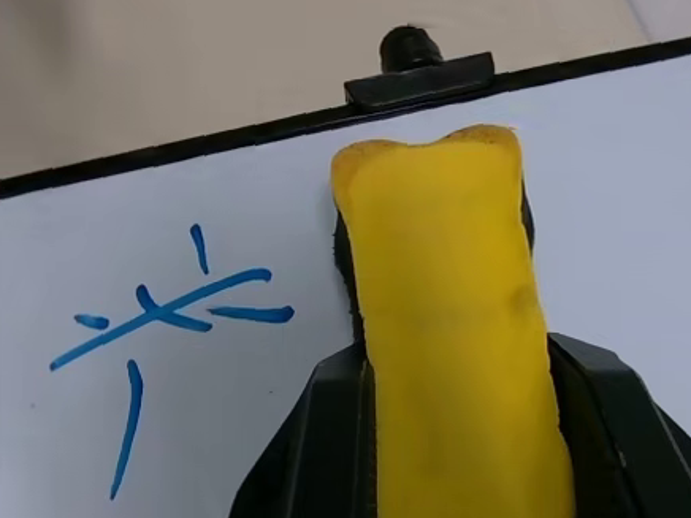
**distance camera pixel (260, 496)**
I'd say 0.067 m.

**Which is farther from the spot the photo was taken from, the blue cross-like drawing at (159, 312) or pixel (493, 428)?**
That would be the blue cross-like drawing at (159, 312).

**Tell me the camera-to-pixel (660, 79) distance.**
I'd estimate 0.128 m.

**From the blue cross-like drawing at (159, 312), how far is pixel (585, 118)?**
Looks like 0.091 m.

